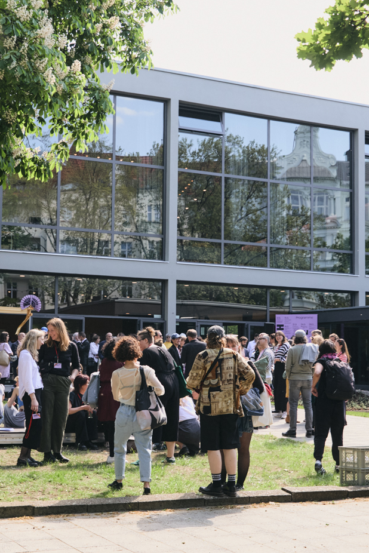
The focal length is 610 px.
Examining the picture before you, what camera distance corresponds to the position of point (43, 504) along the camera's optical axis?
5.64 meters

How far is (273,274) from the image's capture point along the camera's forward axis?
24.2m

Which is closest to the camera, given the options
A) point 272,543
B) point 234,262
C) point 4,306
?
point 272,543

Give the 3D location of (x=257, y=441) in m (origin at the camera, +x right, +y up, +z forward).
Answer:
(1.23, -2.81, 10.41)

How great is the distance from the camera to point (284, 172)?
24969 mm

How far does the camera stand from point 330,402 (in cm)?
781

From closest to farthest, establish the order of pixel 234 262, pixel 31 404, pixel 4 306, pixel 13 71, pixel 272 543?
pixel 272 543, pixel 13 71, pixel 31 404, pixel 4 306, pixel 234 262

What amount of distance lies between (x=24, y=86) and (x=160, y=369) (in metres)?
3.96

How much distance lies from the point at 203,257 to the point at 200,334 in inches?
115

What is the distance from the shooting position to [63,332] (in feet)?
26.8

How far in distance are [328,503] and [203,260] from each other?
55.8 feet

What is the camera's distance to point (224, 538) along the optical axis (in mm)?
4945

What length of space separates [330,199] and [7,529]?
22.9 m

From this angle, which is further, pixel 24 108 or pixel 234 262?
pixel 234 262

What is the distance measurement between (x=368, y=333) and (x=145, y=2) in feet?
46.2

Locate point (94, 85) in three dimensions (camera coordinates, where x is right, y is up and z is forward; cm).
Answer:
(-130, 274, 877)

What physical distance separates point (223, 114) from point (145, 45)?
14.9m

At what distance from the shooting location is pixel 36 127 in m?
7.98

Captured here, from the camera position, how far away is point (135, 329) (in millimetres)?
22188

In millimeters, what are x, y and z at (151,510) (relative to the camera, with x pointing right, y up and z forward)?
(-320, -2258, 5918)

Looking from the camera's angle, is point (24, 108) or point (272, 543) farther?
point (24, 108)

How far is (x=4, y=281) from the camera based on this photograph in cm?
2033

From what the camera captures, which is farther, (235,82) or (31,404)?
(235,82)
